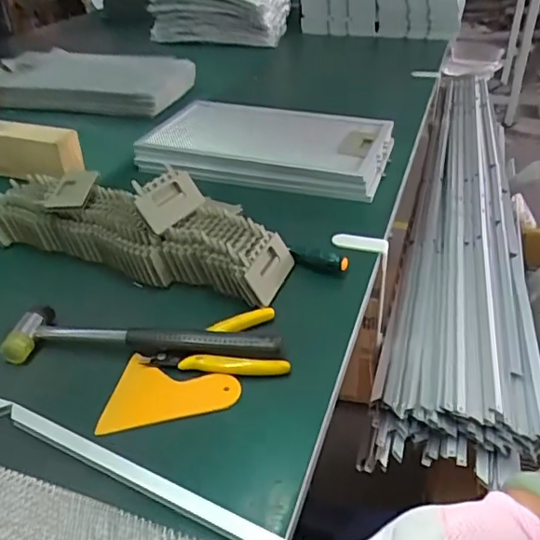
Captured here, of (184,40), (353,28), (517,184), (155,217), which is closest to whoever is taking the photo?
(155,217)

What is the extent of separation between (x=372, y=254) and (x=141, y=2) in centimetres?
117.8

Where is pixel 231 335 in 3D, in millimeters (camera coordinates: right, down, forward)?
(-32, 55, 459)

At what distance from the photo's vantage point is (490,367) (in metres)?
0.859

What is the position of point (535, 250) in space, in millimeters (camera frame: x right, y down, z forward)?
(468, -34, 969)

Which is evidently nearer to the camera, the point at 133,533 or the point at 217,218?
the point at 133,533

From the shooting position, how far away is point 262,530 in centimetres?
33.9

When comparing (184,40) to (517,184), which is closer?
(517,184)

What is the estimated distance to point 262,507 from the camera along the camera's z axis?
14.12 inches

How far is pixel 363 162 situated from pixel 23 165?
18.61 inches

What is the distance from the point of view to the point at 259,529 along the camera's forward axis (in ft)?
1.112

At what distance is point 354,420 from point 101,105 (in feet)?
2.807

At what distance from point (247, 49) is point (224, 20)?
12.7 cm

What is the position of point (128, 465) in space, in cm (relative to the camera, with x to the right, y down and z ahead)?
(-9.7, 13.5, 37.8)

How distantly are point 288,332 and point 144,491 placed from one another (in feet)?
0.616

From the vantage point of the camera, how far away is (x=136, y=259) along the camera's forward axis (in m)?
0.548

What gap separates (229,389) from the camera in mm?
440

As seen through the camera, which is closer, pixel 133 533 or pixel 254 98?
pixel 133 533

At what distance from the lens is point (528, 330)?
84.3cm

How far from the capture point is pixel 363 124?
0.816 metres

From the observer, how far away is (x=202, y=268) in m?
0.542

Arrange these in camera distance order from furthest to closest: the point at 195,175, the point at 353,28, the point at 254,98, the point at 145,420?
1. the point at 254,98
2. the point at 353,28
3. the point at 195,175
4. the point at 145,420

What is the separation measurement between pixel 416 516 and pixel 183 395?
0.669 ft
